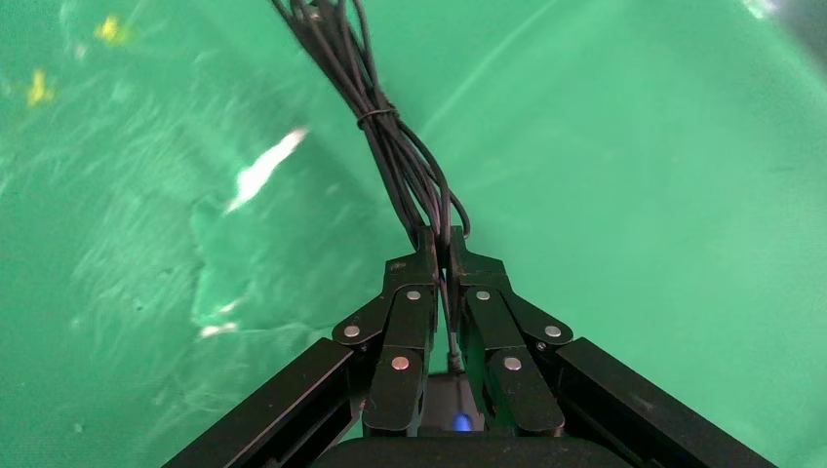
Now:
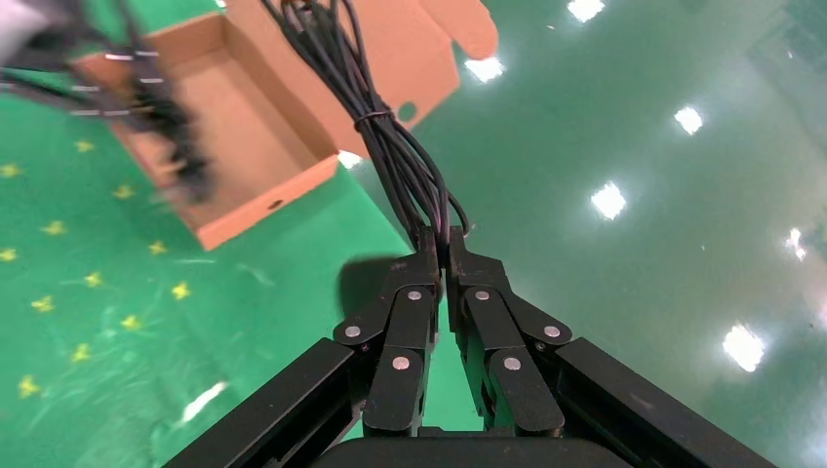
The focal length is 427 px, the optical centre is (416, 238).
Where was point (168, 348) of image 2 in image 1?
[215, 47]
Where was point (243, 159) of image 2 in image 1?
out of view
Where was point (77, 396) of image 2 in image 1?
[60, 135]
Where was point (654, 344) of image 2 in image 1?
out of view
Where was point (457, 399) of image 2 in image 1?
[811, 159]
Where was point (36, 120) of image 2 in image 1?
out of view
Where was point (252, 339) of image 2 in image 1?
[378, 34]
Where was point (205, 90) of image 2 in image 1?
out of view
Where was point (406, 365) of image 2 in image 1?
on the gripper
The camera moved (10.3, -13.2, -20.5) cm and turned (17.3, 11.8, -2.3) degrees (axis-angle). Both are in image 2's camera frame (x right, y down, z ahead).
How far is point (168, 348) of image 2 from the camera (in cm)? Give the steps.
In image 1: (215, 47)
Lens distortion: small
With the camera's turn undone = (215, 47) rotated by (-17.3, -11.8, 2.3) degrees = (125, 164)
Parallax in y = 164 − 348 = -184 px
Pixels from centre = 164 − 238 = -74 px
Depth = (focal length × move down − pixels from centre × move ahead) / parallax = (427 × (-13.2) − (-74) × (-20.5)) / (-184) = (-5636.4 − 1517) / (-184) = -7153.4 / (-184) = 38.9 cm
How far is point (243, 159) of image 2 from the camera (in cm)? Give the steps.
In image 1: out of view, so can't triangulate
Depth by eye ≈ 48.0 cm
